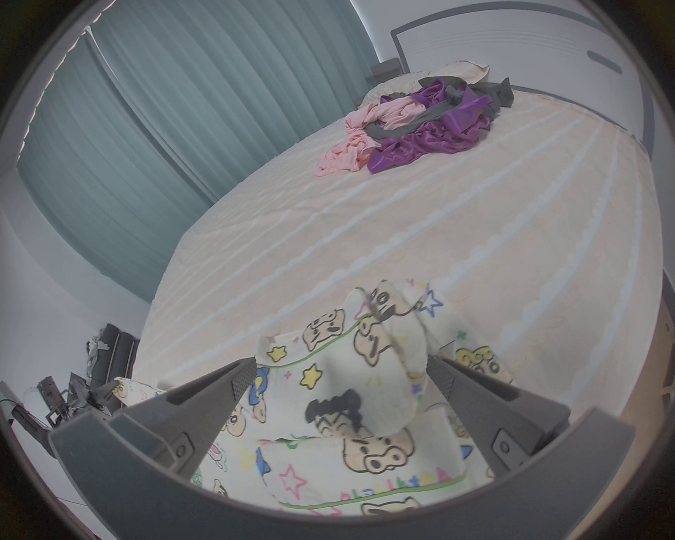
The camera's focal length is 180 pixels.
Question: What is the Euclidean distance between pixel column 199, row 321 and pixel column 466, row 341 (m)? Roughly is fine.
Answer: approximately 0.43m

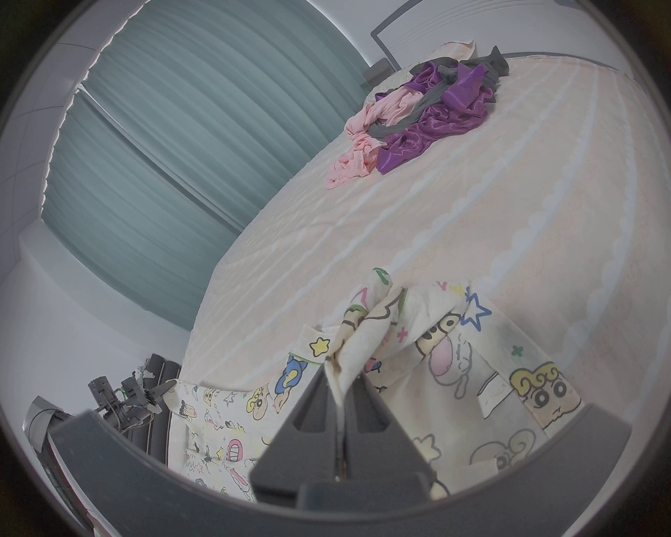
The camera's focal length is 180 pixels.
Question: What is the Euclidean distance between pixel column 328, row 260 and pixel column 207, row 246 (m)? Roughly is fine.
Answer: approximately 1.70m

